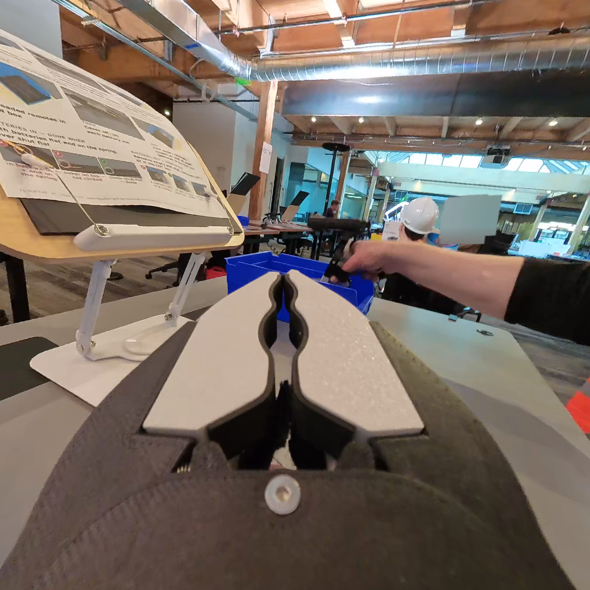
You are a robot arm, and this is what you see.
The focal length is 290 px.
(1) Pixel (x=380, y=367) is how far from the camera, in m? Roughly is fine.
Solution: 0.08 m
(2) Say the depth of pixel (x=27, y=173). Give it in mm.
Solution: 245 mm
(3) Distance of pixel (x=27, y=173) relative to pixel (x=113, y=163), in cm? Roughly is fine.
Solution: 9 cm
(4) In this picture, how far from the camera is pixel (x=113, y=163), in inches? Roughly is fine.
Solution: 13 in
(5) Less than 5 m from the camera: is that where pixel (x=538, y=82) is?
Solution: Yep
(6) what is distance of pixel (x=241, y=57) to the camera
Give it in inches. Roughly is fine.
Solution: 154 in
